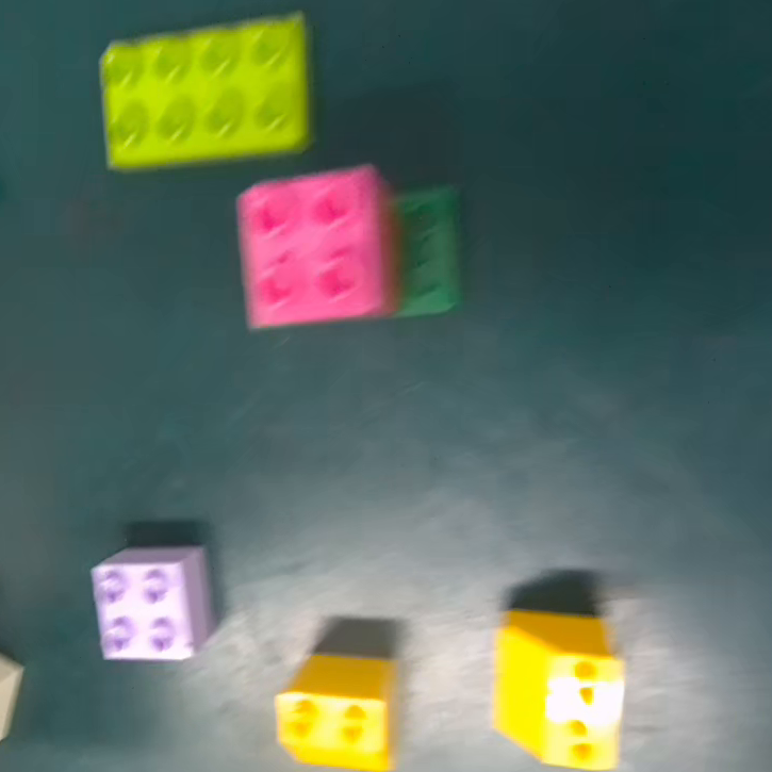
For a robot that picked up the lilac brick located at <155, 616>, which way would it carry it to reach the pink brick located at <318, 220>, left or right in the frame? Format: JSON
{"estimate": "right"}

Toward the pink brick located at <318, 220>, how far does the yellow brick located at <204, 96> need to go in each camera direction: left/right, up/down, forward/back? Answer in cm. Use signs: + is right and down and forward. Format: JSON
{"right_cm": 3.4, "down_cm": 5.0, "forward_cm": -4.2}

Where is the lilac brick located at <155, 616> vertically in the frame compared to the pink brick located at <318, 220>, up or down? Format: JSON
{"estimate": "down"}

